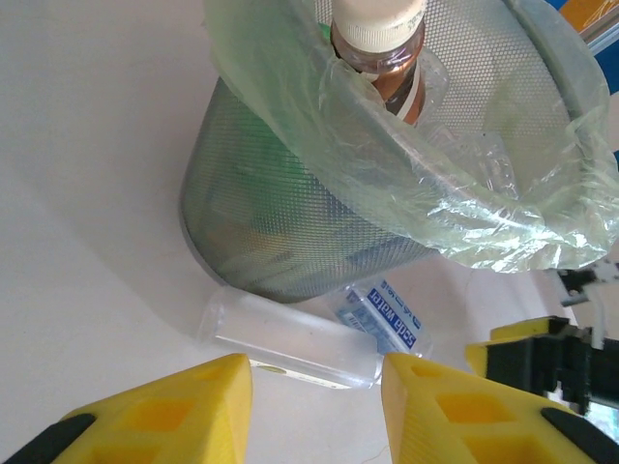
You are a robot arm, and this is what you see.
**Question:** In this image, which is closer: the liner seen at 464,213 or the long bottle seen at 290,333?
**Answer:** The liner

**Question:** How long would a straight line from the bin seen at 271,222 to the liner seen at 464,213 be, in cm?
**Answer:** About 13.6 centimeters

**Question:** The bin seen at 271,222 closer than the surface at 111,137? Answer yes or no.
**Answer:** Yes

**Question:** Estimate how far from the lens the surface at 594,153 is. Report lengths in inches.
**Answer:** About 10.2 inches

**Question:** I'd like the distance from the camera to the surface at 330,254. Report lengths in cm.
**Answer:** About 26.5 centimeters

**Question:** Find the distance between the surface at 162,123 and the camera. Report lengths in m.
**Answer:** About 0.425 meters

